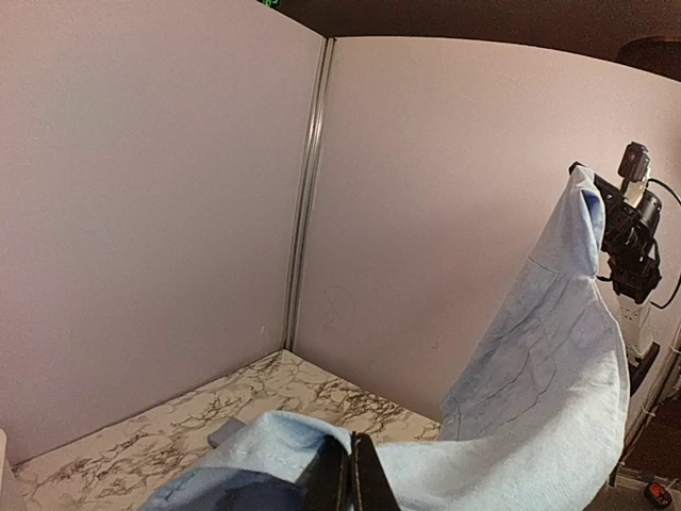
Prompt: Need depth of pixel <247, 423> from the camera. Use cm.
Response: Pixel <247, 423> has a depth from the camera of 74.0 cm.

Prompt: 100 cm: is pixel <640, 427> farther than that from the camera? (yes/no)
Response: no

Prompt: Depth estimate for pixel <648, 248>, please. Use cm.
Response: Relative to the camera, pixel <648, 248> sits at a depth of 42.2 cm.

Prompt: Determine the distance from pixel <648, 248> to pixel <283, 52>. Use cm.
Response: Measured point to point, pixel <648, 248> and pixel <283, 52> are 87.7 cm apart.

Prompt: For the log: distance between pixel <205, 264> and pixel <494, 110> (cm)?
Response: Pixel <205, 264> and pixel <494, 110> are 73.6 cm apart.

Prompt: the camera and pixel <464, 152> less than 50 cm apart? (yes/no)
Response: no

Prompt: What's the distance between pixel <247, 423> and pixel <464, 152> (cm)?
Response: The real-world distance between pixel <247, 423> and pixel <464, 152> is approximately 78.5 cm.

